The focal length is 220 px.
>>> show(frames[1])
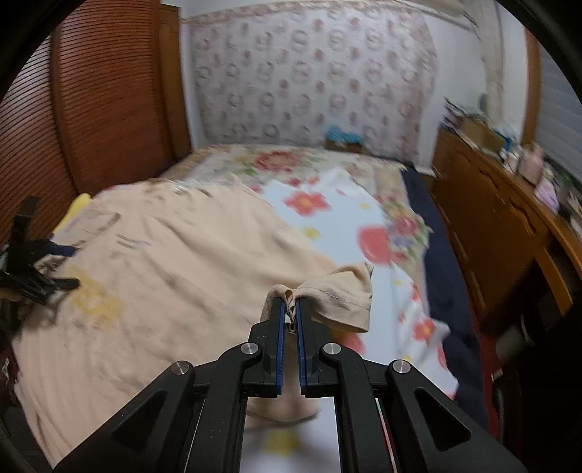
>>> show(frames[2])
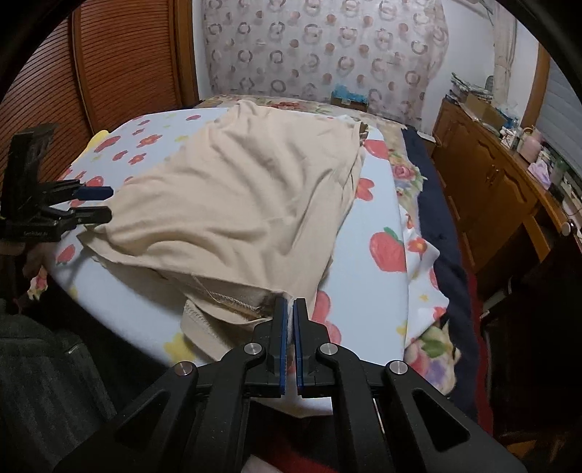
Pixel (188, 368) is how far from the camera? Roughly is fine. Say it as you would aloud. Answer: Six centimetres
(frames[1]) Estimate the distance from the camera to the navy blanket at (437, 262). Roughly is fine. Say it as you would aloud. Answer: Fifty-five centimetres
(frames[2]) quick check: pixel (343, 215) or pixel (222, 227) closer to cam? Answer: Pixel (222, 227)
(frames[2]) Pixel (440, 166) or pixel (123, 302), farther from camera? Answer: Pixel (440, 166)
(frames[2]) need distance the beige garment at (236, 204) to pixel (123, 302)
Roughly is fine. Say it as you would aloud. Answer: Fourteen centimetres
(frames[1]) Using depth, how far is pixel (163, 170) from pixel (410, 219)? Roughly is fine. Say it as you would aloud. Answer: One hundred thirty-seven centimetres
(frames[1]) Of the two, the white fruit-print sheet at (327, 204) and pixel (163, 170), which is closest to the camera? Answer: The white fruit-print sheet at (327, 204)
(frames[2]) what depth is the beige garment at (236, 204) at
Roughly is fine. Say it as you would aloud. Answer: Twenty centimetres
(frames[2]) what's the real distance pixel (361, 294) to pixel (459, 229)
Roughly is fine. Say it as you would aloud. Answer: One hundred forty-two centimetres
